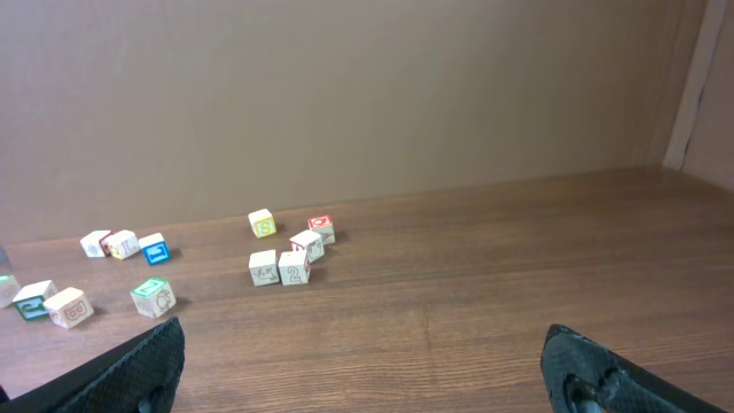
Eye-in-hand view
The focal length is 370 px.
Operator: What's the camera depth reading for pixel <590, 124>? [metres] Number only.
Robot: 0.621
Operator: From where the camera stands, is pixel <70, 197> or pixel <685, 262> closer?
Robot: pixel <685, 262>
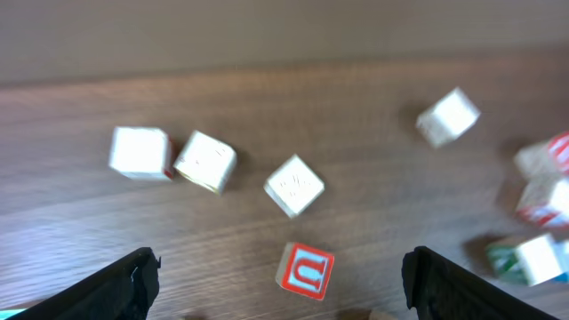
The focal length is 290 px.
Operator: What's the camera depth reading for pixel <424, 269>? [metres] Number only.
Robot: 0.088
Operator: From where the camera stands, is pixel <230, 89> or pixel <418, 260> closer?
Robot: pixel <418, 260>
